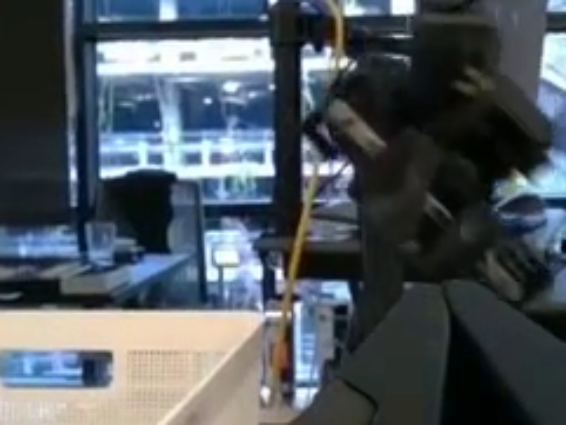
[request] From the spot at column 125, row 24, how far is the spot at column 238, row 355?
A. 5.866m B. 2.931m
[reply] B
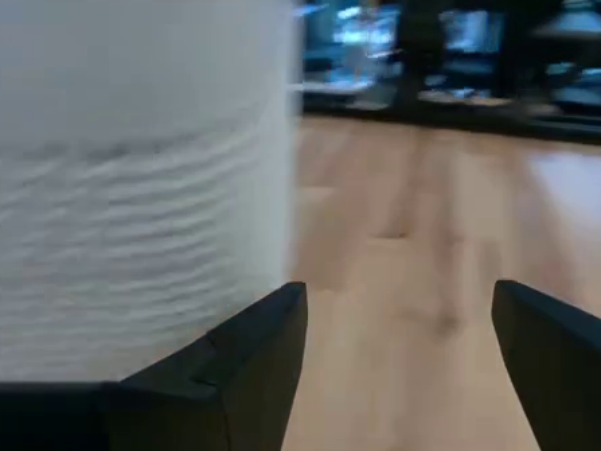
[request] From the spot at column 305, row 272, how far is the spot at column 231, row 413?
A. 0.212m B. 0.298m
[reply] B
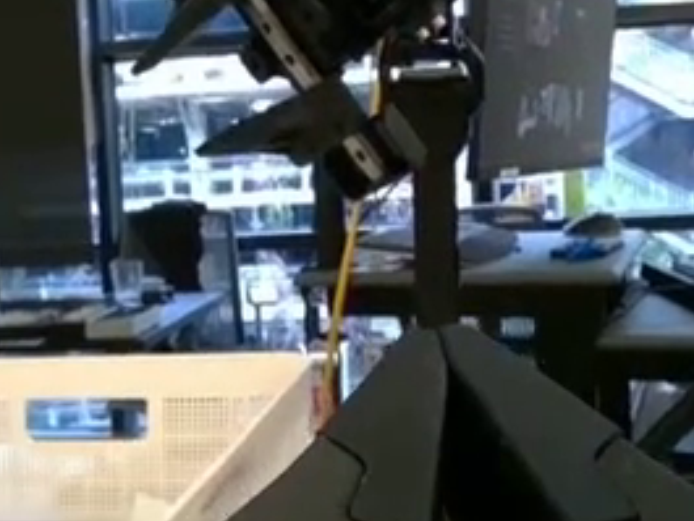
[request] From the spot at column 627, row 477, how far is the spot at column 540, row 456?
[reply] 0.007m
